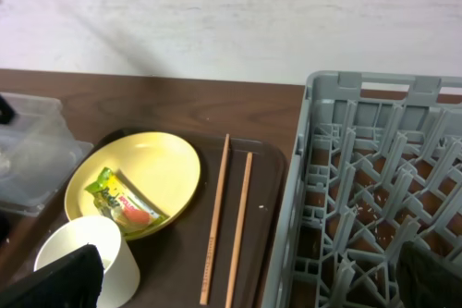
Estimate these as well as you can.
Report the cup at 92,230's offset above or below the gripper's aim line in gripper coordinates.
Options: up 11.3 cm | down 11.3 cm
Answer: down 11.3 cm
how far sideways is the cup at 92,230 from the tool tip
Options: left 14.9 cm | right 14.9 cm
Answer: left 14.9 cm
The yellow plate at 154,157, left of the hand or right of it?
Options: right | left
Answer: left
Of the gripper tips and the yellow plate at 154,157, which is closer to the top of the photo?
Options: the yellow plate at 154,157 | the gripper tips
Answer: the yellow plate at 154,157
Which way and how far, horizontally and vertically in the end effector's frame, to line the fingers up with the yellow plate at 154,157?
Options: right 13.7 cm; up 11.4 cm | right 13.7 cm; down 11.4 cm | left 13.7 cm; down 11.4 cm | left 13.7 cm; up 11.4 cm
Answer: left 13.7 cm; down 11.4 cm
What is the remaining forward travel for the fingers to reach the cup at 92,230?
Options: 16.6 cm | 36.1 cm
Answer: 16.6 cm
